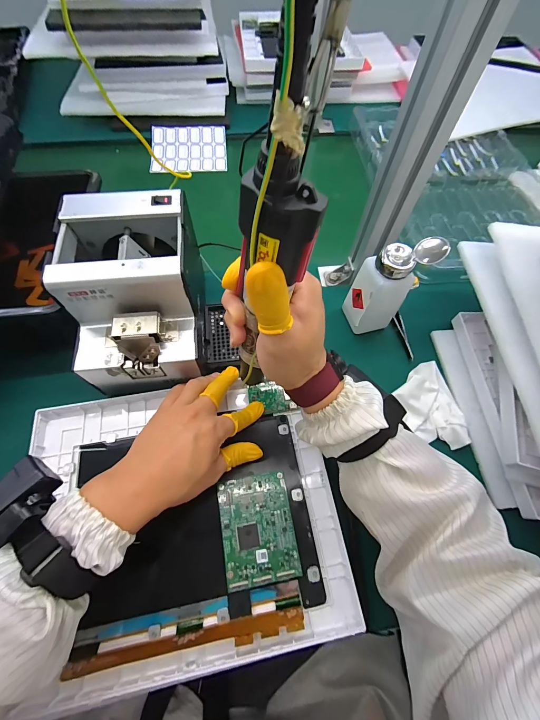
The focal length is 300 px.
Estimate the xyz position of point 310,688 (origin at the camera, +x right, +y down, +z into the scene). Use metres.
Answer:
(0.053, 0.425, 0.386)

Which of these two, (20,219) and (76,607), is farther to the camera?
(20,219)

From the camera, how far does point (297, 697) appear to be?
1.242 feet

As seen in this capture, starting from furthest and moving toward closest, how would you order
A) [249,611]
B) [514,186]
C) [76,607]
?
[514,186] → [249,611] → [76,607]

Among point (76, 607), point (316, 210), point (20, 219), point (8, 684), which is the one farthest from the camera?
point (20, 219)

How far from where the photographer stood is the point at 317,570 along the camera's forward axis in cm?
28.6

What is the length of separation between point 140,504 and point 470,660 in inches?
9.91

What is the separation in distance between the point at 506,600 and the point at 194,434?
0.856ft

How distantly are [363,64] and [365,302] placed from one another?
608 mm

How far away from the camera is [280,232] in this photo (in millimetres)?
153

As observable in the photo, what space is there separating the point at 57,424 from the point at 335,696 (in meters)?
0.49

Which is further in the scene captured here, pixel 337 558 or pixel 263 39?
pixel 263 39

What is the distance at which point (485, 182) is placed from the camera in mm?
575

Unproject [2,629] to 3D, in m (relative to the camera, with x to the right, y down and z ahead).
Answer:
(-0.158, 0.159, 0.177)

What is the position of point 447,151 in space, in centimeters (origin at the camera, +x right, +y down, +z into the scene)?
(36.9, -43.3, 61.9)

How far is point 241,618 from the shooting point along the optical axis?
268 mm

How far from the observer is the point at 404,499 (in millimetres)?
228

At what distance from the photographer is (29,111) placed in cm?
62.4

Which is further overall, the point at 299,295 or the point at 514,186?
the point at 514,186

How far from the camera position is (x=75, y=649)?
25.9cm

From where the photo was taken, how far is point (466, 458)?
35.1 cm

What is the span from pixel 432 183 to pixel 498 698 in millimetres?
691

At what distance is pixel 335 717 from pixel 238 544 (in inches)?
11.93
